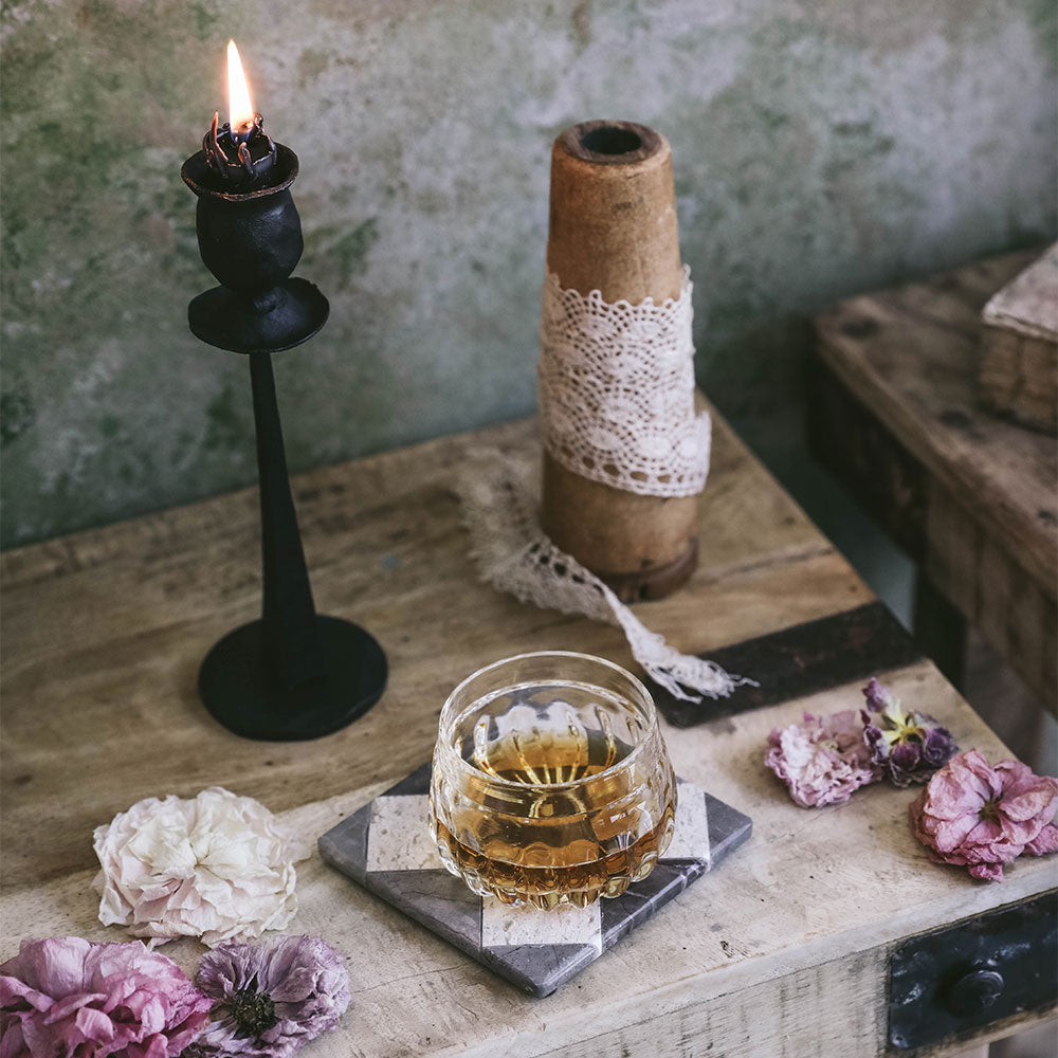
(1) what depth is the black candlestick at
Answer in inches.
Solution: 28.3 inches
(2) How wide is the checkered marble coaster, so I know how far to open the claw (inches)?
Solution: 3.3 inches
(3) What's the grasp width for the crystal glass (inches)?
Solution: 3.5 inches
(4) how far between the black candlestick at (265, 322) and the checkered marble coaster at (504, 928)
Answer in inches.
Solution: 9.2 inches
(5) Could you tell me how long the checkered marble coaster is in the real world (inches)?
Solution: 6.0 inches
